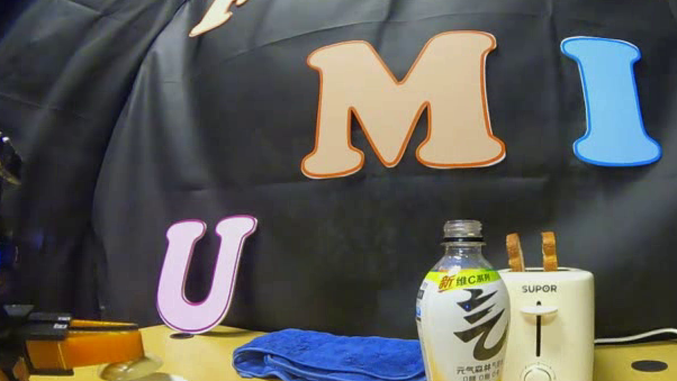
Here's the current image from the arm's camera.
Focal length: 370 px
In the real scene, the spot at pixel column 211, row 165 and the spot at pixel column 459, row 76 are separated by 25 inches, point to point.
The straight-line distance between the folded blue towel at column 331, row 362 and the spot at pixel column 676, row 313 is 23 inches.
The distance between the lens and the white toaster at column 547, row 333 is 11 inches.
